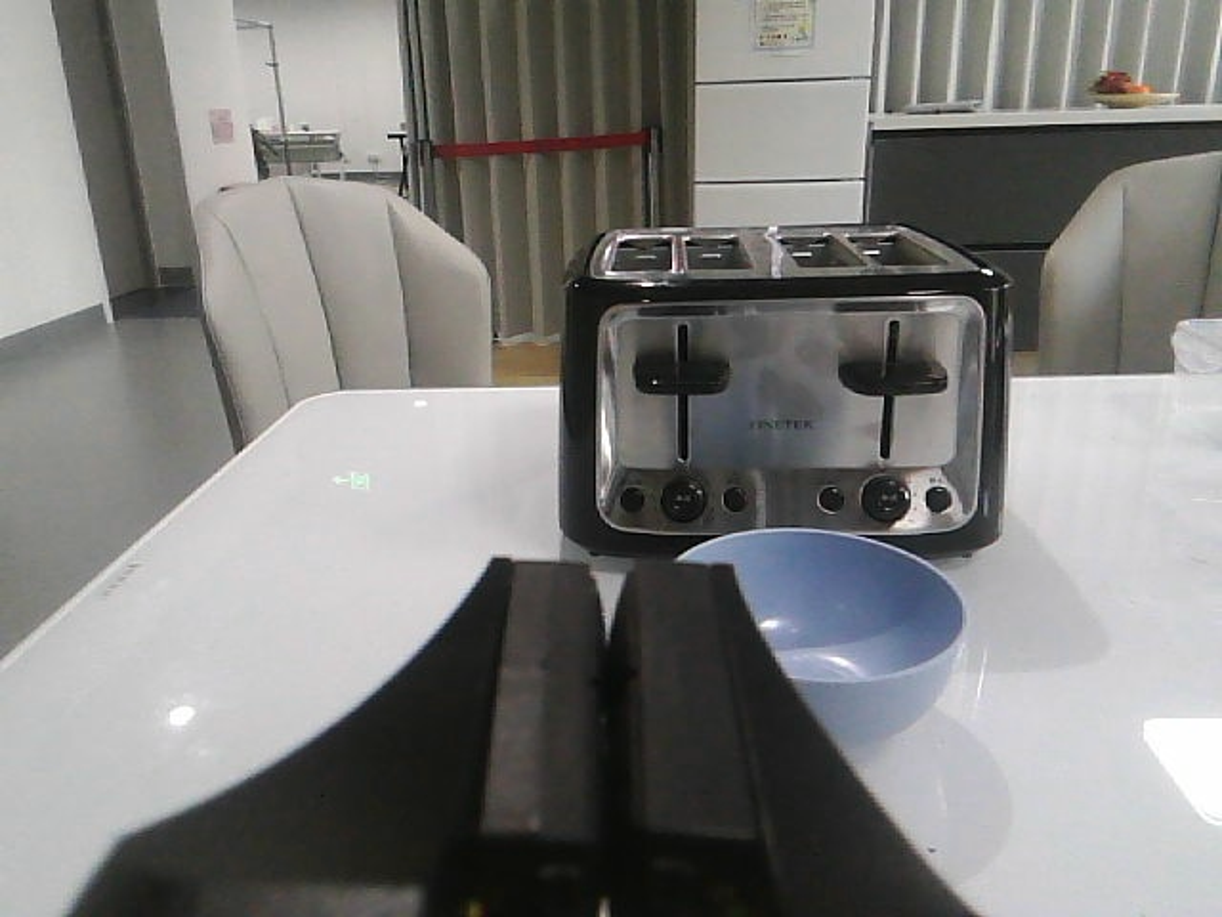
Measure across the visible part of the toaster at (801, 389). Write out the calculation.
Actual size ≈ 24.8 cm
Edges: (562, 388), (1007, 391)
Size in pixels = sqrt((1007 - 562)^2 + (391 - 388)^2) = 445 px
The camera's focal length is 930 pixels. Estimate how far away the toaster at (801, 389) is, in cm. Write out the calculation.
Distance from the camera = focal length * actual size / size in pixels = 930 * 24.8 / 445 = 51.8 cm
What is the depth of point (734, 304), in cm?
51.3
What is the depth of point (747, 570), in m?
0.48
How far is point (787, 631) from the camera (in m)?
0.48
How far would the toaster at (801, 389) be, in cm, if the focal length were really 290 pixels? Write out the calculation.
Distance from the camera = focal length * actual size / size in pixels = 290 * 24.8 / 445 = 16.2 cm
